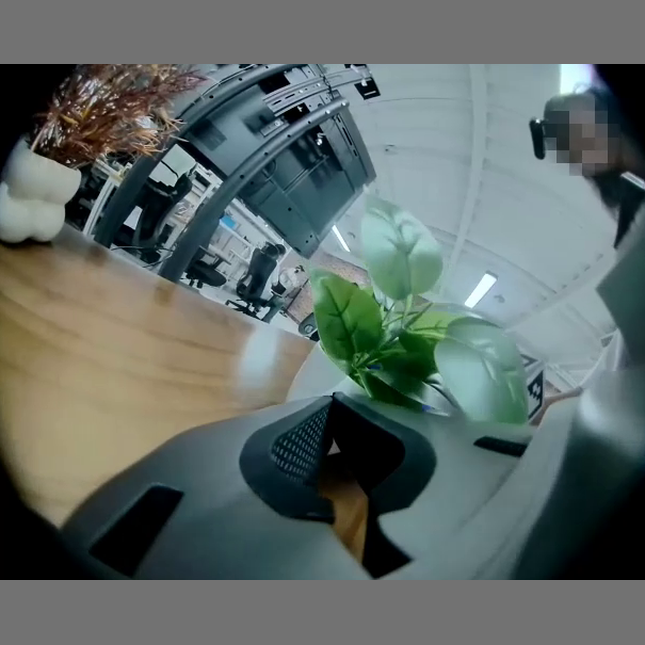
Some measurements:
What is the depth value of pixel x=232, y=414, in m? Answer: Roughly 0.12 m from the viewpoint.
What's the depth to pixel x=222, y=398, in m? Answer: That's 0.13 m.
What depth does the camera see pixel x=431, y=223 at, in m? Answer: Close to 1.97 m.
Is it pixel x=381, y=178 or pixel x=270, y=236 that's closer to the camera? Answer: Pixel x=381, y=178.
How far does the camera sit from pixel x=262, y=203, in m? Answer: It's about 0.44 m away.
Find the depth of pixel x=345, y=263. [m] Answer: I'd estimate 4.38 m.
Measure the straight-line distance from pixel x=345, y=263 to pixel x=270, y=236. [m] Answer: My estimate is 2.24 m.
